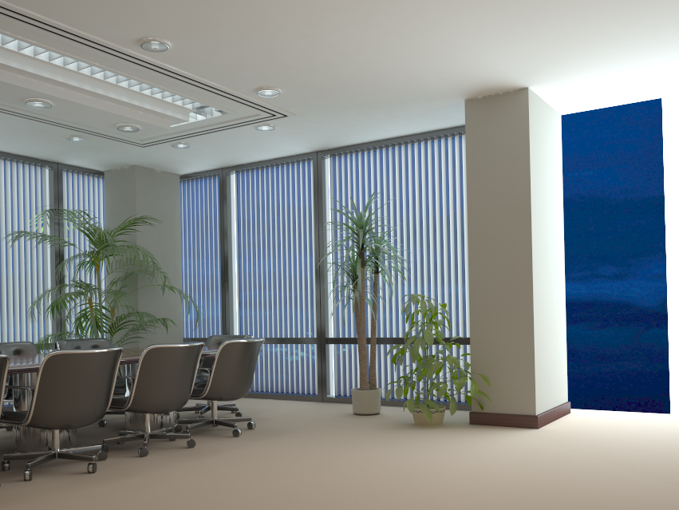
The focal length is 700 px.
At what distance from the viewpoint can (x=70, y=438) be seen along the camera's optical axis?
5.62 metres

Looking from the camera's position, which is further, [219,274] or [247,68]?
[219,274]

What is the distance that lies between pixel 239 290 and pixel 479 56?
4.89 m

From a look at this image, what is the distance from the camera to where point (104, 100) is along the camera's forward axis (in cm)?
617

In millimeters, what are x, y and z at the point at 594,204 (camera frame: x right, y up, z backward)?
(11244, 2190, -31581)

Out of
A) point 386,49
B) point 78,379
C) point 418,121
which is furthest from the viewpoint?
point 418,121

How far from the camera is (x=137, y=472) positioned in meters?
4.67

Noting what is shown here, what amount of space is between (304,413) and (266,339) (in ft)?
5.67

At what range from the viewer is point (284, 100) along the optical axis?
664 cm

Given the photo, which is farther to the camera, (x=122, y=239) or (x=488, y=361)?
(x=122, y=239)

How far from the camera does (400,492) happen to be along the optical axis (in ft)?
13.2

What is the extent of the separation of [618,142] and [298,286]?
1049 inches

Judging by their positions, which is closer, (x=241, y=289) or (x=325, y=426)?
(x=325, y=426)

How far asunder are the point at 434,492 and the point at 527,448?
1.52 m

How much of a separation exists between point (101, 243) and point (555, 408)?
17.9 feet

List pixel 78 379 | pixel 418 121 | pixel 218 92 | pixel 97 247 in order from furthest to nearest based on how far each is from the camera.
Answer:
1. pixel 97 247
2. pixel 418 121
3. pixel 218 92
4. pixel 78 379

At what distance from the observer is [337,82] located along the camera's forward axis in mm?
6175

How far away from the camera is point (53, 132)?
7.48m

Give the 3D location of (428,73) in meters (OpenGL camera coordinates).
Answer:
(0.74, 1.50, -6.00)

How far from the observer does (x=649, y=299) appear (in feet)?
100

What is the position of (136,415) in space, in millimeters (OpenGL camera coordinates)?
(-1898, -1494, -6436)

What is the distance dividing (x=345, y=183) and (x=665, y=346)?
26.2 meters

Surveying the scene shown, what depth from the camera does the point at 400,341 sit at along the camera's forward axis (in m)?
7.92
